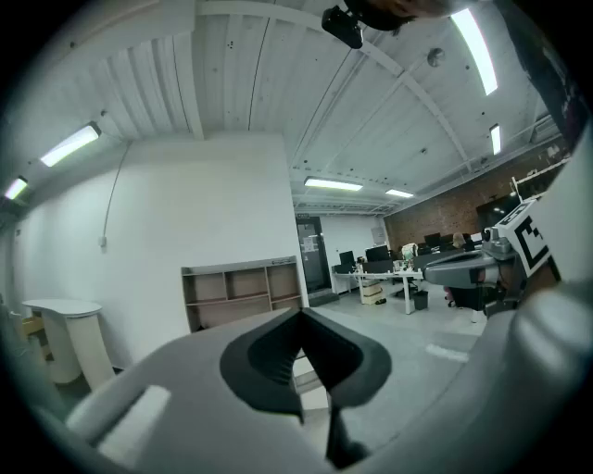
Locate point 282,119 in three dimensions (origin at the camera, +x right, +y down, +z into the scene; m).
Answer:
(-0.191, -1.421, 1.355)

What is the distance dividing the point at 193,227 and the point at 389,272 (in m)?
2.94

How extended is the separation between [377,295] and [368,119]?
341.4 centimetres

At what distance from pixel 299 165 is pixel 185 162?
5.671ft

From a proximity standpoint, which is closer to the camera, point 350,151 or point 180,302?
point 180,302

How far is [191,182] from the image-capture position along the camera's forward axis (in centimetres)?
105.3

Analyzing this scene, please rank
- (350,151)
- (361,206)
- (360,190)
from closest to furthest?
(350,151) → (360,190) → (361,206)

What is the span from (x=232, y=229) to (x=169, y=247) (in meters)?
0.56

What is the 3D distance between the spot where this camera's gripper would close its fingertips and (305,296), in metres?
1.18

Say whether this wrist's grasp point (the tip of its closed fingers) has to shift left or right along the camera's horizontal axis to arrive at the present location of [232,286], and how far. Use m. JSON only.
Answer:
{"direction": "left", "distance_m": 0.530}

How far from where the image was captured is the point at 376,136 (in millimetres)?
1704

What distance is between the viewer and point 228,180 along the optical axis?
1178 millimetres

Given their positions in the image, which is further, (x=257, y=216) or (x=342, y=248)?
(x=342, y=248)

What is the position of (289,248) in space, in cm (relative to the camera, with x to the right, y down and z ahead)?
(-7.8, 8.5, 124.1)

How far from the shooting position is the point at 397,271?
7.134 feet

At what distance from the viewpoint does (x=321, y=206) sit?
412.0 centimetres

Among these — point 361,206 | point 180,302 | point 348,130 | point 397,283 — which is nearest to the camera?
point 180,302

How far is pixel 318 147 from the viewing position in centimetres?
190.1

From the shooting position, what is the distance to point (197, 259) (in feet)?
3.15

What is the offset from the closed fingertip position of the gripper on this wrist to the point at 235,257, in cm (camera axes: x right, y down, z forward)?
(-51.2, 9.8, 95.7)

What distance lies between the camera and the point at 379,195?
3.85 metres

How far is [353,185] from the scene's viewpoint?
2329mm

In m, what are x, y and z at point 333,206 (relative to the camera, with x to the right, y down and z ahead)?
(1.102, -1.024, 4.283)

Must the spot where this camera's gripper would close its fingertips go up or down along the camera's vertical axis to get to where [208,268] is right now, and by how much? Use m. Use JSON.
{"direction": "down", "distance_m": 0.173}

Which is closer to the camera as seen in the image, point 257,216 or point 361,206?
point 257,216

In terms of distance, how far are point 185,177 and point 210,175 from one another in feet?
0.81

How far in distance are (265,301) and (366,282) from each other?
2.68 metres
